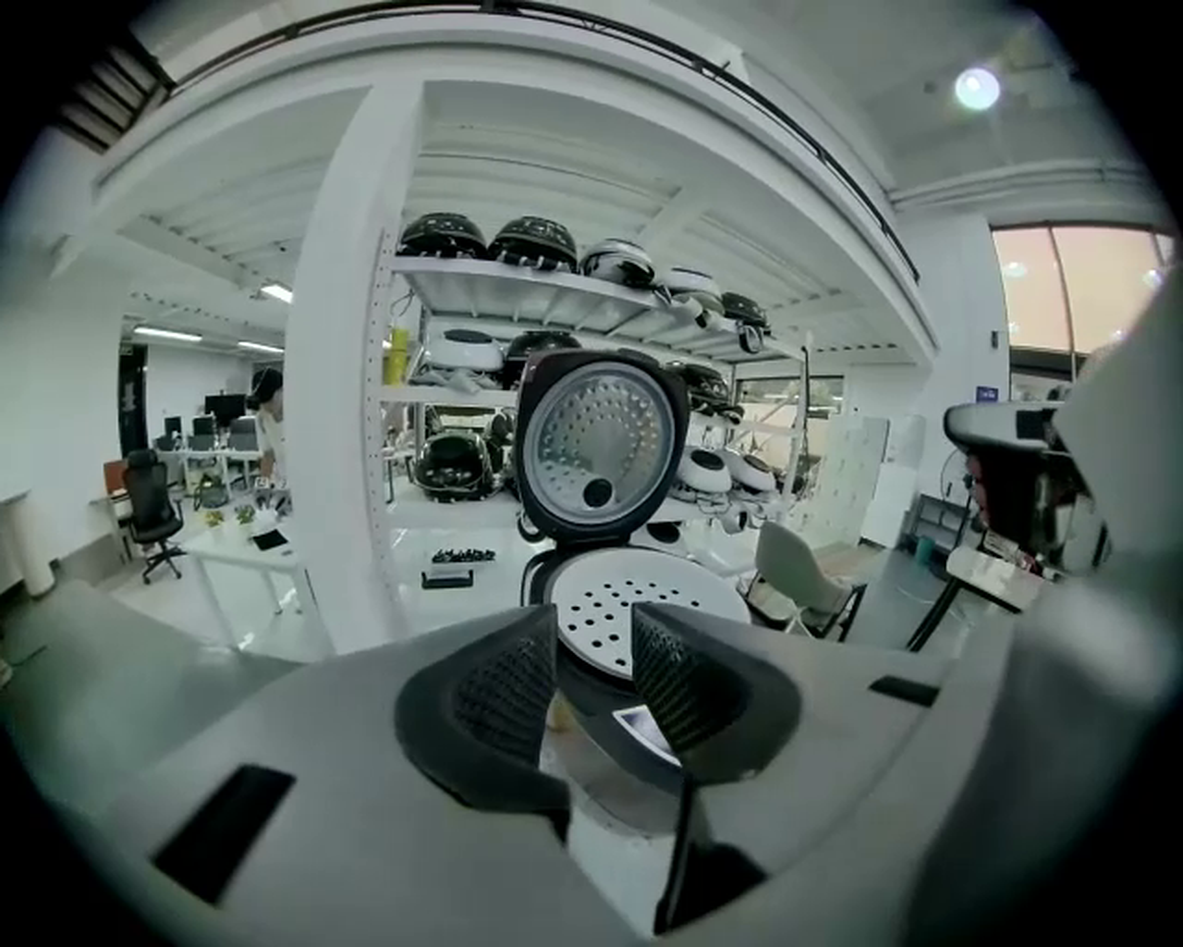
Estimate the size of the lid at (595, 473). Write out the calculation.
Real size ≈ 27.1 cm
Opposite edges: (587, 540), (610, 353)
Size in pixels = √((610 - 587)² + (540 - 353)²) = 188 px
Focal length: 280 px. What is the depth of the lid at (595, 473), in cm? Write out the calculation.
Distance = focal length × real size / size in pixels = 280 × 27.1 / 188 = 40.4 cm
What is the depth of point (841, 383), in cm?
361.7
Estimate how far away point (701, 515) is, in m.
1.263
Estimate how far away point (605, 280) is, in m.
0.918
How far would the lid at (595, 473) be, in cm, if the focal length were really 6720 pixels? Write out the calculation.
Distance = focal length × real size / size in pixels = 6720 × 27.1 / 188 = 968.7 cm
